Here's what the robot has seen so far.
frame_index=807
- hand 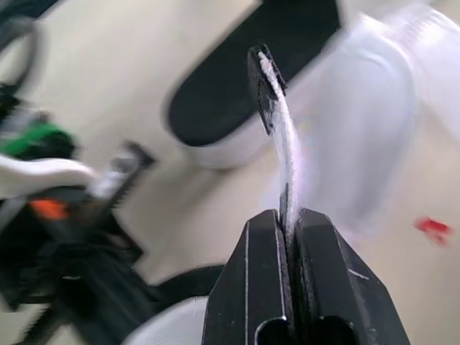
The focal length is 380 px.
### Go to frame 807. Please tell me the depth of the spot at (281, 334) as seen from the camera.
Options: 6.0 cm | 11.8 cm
6.0 cm

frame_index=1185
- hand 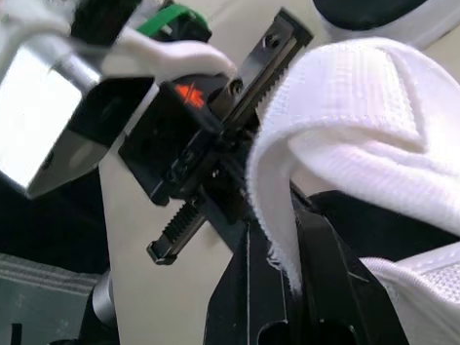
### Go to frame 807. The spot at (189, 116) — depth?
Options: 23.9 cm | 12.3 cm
23.9 cm

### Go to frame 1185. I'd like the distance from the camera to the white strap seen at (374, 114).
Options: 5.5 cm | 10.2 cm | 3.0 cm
5.5 cm

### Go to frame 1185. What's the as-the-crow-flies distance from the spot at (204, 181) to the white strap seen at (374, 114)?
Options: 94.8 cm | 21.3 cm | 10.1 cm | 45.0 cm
10.1 cm

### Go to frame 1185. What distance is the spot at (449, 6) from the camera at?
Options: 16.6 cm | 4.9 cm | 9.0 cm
16.6 cm

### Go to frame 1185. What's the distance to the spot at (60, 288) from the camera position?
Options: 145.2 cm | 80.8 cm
80.8 cm

